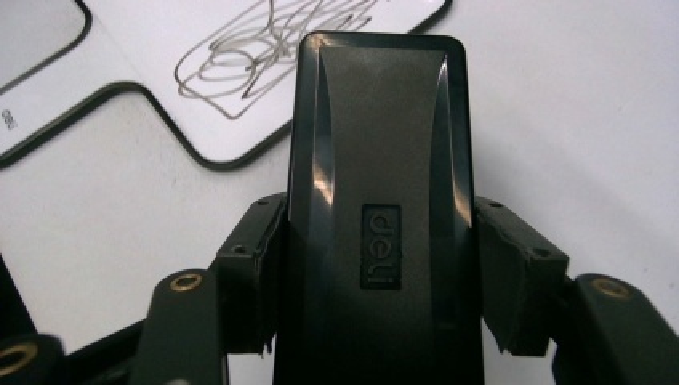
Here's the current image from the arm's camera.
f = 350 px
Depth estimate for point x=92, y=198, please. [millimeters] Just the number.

163

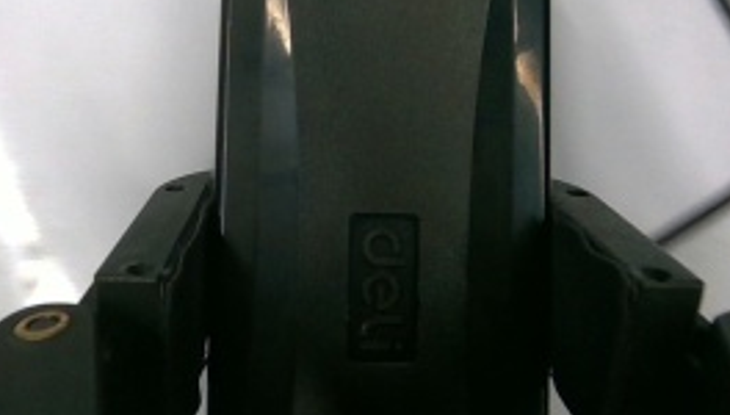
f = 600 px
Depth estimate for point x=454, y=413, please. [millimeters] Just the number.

78

